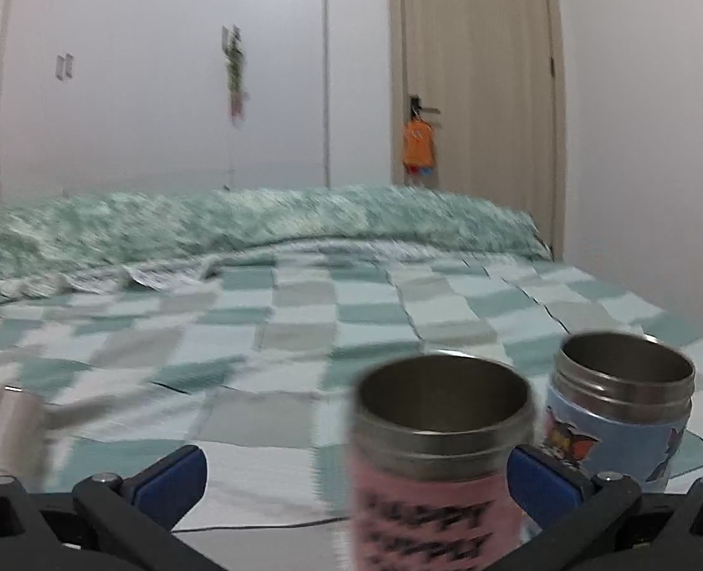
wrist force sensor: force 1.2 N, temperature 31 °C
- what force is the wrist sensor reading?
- 1.2 N
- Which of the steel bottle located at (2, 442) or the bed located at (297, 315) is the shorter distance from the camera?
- the steel bottle
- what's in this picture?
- a gripper is close to a pink cup with black lettering, with a blue cup beside it, on a checkered green, grey and white bedspread in a bedroom.
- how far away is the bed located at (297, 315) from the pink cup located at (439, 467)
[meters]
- 0.51m
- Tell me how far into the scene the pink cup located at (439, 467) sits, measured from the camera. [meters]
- 0.15m
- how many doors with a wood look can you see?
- there's one wood-look door.
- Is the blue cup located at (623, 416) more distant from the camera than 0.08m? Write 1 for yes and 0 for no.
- 1
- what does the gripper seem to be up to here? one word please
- grasping
